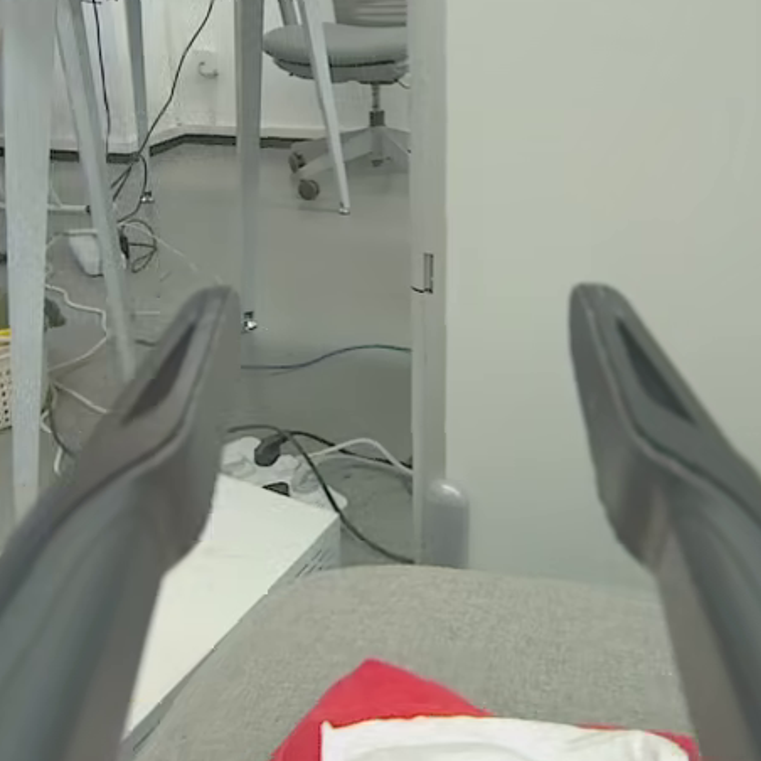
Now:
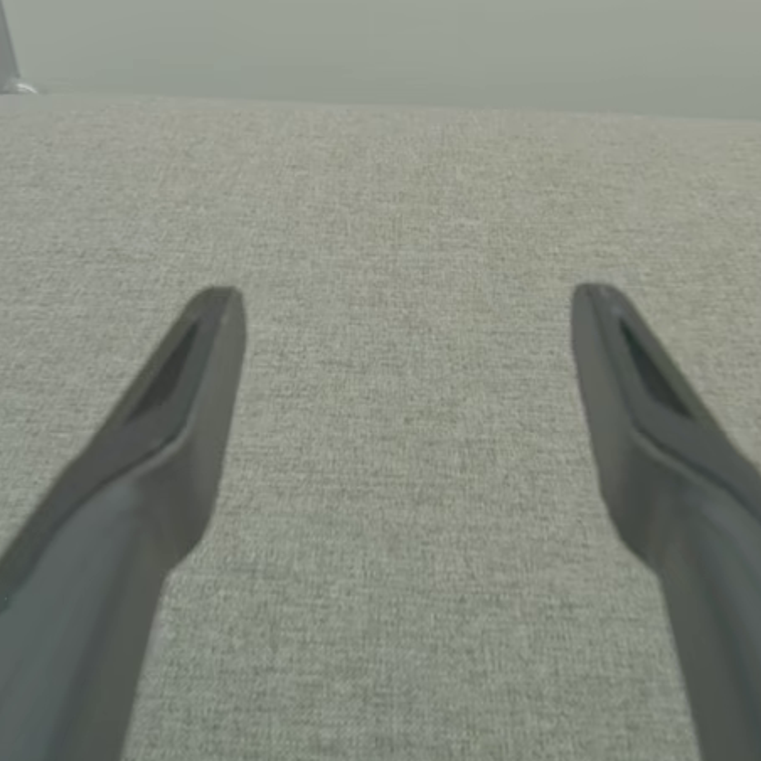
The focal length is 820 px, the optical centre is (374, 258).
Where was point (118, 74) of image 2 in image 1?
[546, 493]
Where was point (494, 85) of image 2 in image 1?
out of view
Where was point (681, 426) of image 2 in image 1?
on the gripper
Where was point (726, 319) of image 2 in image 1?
out of view
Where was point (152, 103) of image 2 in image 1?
hidden
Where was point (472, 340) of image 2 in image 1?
out of view
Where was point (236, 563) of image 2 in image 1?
out of view
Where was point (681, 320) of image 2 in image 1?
out of view
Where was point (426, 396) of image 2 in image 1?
out of view
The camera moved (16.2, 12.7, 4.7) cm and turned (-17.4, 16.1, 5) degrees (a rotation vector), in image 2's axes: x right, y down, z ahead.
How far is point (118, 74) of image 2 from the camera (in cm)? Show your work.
Same point in image 1: (546, 493)
Lens distortion: small
Without the rotation = (546, 493) rotated by (17.4, -16.1, -5) degrees = (318, 230)
Disparity in x = 318 - 118 = 200 px
Pixels from centre = 318 - 374 = -56 px
Depth = (focal length * move right - pixels from centre * move ahead) / disparity = (820 * 16.2 - (-56) * 4.7) / 200 = (13284 - (-263.2)) / 200 = 13547.2 / 200 = 67.7 cm
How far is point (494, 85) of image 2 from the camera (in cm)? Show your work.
Same point in image 1: out of view, so can't triangulate
Estimated depth: about 64.0 cm
